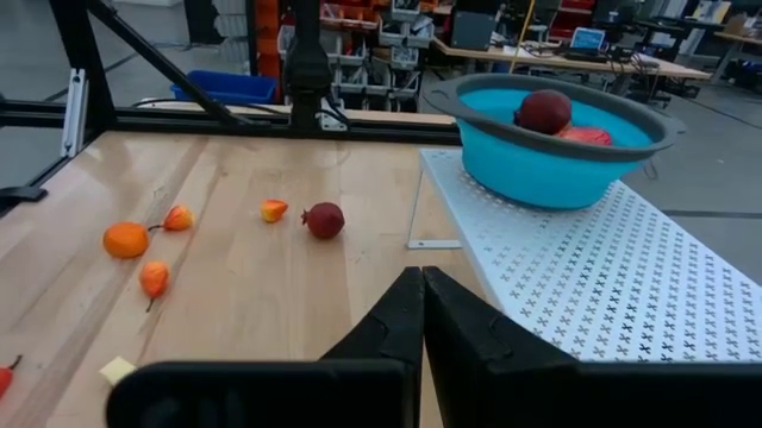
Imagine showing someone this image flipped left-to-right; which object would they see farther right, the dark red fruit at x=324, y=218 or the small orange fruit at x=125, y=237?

the small orange fruit

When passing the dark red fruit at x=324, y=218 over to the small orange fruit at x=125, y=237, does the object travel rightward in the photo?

no

